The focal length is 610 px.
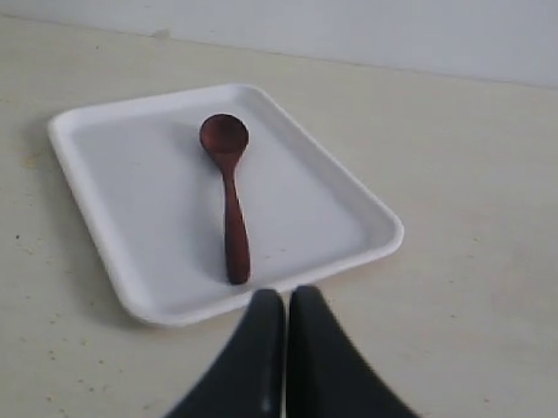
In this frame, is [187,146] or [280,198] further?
[187,146]

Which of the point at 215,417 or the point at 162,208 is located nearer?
the point at 215,417

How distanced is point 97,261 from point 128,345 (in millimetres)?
73

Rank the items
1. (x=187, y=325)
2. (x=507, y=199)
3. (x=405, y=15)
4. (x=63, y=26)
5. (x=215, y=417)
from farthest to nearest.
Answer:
(x=63, y=26) > (x=405, y=15) > (x=507, y=199) > (x=187, y=325) > (x=215, y=417)

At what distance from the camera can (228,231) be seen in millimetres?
410

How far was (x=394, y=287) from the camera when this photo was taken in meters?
0.395

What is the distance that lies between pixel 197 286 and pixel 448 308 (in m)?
0.157

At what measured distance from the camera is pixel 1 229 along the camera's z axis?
0.410m

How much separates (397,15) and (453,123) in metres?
0.135

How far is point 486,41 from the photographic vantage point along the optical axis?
0.630m

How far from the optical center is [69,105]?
0.546 m

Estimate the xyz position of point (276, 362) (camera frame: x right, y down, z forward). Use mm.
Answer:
(0, 22, 90)

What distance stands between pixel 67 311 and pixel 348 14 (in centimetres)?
42.7

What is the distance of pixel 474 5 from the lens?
60.7 cm

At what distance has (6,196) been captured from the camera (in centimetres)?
43.8

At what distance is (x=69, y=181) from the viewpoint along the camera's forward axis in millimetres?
443

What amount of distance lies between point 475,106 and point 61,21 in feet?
1.528

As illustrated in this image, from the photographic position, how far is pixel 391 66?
26.10 inches

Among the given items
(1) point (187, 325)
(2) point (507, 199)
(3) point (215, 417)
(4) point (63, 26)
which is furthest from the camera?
(4) point (63, 26)

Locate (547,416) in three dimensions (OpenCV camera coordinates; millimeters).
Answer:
(141, 109, 329)

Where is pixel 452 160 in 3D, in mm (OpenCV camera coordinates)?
(150, -42, 525)

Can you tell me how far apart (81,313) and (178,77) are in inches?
12.39

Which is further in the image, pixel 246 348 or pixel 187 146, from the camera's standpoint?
pixel 187 146
